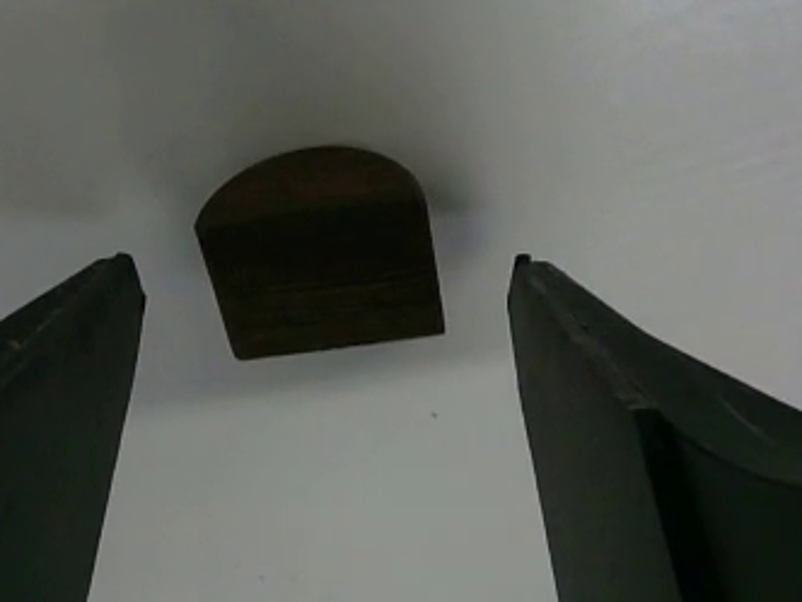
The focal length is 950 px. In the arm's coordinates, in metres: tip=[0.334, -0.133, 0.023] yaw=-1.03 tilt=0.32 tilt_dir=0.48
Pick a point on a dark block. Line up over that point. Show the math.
Dark block: pixel (317, 238)
Going straight down, the gripper lands at: (318, 278)
Error right in the picture: about 0.000 m
Error up in the picture: about 0.008 m
Picture right, in the arm's axes = (cos(yaw), sin(yaw)) = (cos(-1.03), sin(-1.03)) = (0.515, -0.857)
Picture up, in the arm's axes = (-sin(yaw), cos(yaw)) = (0.857, 0.515)
Move = error right * picture right + error up * picture up = 0.000 * (0.515, -0.857) + 0.008 * (0.857, 0.515) = (0.007, 0.004) m
Target = tip + move = (0.334, -0.133) + (0.007, 0.004) = (0.341, -0.129) m
Distance to move = sqrt(0.007^2 + 0.004^2) = 0.008 m
Lined up already (within 0.02 m)? 0.008 < 0.02, so yes
